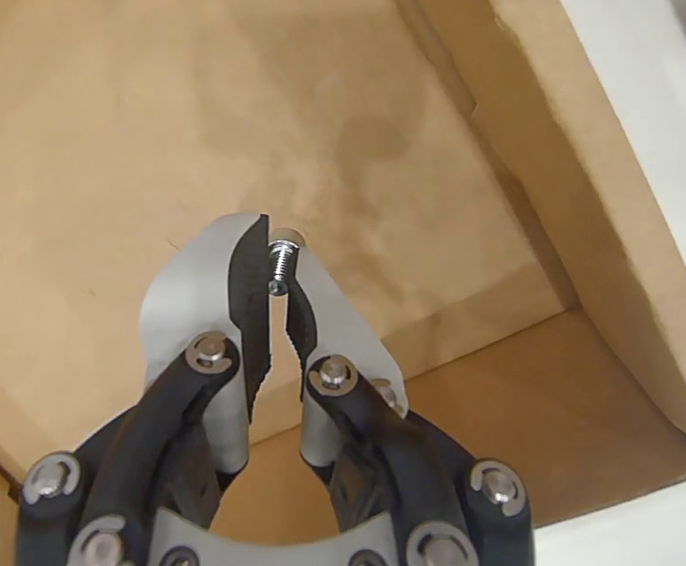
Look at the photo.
Operator: The screw @ x=277, y=268 from point x=539, y=74, distance?
Robot: around 0.075 metres
Operator: How far off is point x=495, y=78 from point x=357, y=71?
Robot: around 0.051 metres
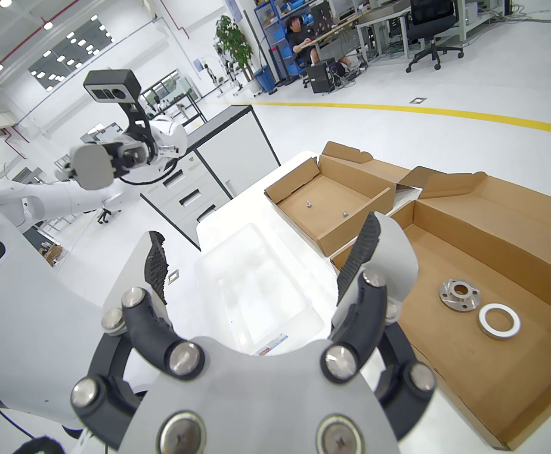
Operator: The metal flange @ x=459, y=294 from point x=469, y=271, distance?
Robot: around 0.062 metres
Operator: How far off is point x=262, y=238 from point x=223, y=161?
Robot: around 0.679 metres
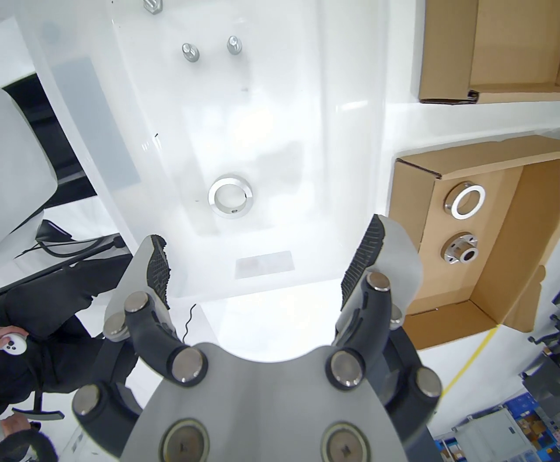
Operator: Point x=413, y=310 from point x=159, y=330, distance?
Robot: around 0.464 metres
Operator: How far off is the flanged hub @ x=460, y=249 from point x=251, y=346?
Robot: around 0.395 metres
